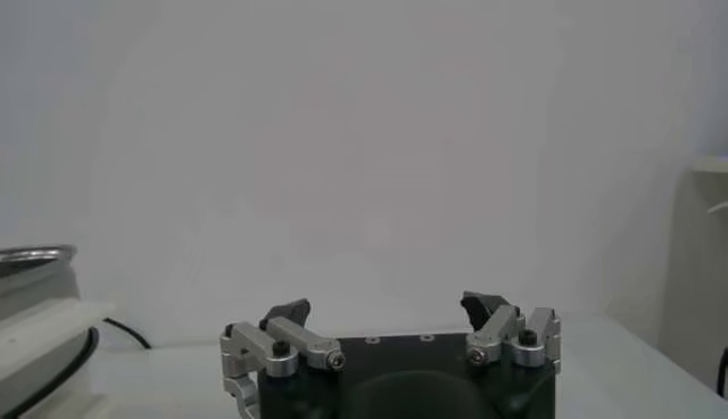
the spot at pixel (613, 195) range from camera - 0.521 meters
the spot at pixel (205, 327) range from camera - 0.597 meters
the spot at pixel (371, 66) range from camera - 0.515 meters
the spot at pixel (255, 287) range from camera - 0.581 meters
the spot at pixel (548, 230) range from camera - 0.538 meters
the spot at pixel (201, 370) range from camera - 0.521 meters
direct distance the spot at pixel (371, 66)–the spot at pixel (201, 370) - 0.484 meters
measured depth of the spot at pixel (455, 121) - 0.520 meters
